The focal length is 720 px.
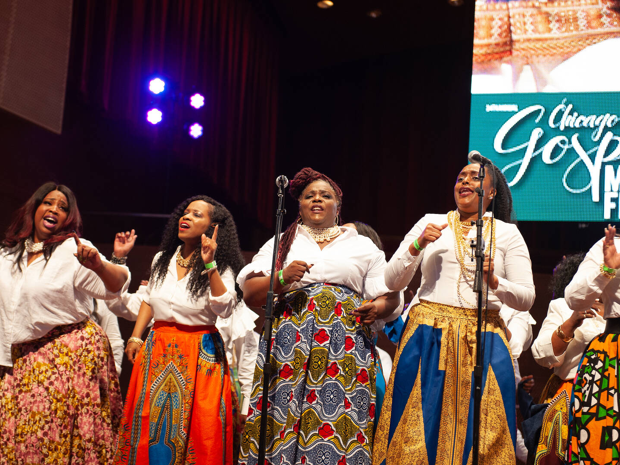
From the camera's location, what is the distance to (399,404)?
349 cm

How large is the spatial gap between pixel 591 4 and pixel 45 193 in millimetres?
5772

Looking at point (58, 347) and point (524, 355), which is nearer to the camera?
point (58, 347)

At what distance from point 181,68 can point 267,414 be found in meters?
6.36

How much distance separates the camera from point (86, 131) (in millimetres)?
9141

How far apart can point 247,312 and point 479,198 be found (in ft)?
9.09

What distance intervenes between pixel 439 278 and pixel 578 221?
3938 mm

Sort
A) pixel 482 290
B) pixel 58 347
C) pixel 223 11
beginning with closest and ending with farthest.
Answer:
pixel 482 290 < pixel 58 347 < pixel 223 11

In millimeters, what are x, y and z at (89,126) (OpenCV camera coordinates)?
(-2840, -1364, 9196)

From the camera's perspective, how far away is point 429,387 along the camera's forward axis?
3.46 metres

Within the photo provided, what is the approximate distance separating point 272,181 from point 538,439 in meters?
7.56

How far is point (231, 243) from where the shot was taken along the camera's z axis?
4391mm

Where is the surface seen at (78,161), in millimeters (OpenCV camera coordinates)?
(-2924, -901, 9005)

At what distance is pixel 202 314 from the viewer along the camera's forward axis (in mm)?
3988

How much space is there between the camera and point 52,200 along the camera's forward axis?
4.23 metres

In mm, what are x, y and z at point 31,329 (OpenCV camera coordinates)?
(-1518, 527, 3877)

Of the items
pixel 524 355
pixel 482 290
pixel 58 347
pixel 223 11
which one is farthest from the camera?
pixel 223 11

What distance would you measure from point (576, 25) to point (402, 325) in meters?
4.59

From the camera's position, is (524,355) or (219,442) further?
(524,355)

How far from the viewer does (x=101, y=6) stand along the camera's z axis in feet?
25.8

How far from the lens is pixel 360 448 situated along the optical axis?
348 centimetres

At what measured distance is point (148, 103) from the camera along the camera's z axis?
8.88m
